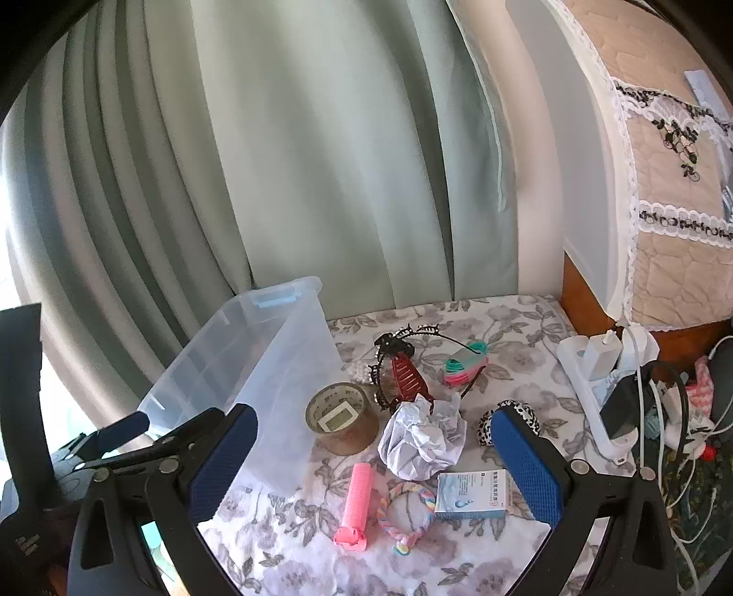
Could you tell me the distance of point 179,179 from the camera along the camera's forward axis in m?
0.40

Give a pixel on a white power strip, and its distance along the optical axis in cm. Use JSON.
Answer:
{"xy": [596, 390], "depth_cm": 25.5}

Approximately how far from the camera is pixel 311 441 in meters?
0.36

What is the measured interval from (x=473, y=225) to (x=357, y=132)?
23.4 centimetres

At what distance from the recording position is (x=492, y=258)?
46.1 centimetres

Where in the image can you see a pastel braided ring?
[407,513]

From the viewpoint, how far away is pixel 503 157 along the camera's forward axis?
0.967 feet

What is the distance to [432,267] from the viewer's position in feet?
1.56

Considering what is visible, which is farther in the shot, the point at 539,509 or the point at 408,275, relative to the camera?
the point at 408,275

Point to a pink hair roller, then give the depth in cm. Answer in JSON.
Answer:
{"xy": [355, 508], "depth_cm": 25.4}

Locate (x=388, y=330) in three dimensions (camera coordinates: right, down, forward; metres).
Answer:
(0.037, 0.015, 0.534)

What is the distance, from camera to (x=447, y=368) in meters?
0.38

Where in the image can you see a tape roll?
(342, 419)

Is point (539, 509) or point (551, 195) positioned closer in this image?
point (539, 509)

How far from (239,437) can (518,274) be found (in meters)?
0.53

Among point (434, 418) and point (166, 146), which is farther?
point (166, 146)

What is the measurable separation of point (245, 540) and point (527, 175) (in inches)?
26.73

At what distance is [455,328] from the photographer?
482 mm

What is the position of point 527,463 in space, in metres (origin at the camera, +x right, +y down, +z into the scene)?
(0.052, 0.046, 0.073)

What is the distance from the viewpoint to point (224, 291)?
0.55 meters

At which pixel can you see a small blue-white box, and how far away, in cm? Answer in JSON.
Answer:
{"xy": [473, 494], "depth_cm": 22.8}

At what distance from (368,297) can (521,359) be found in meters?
0.31
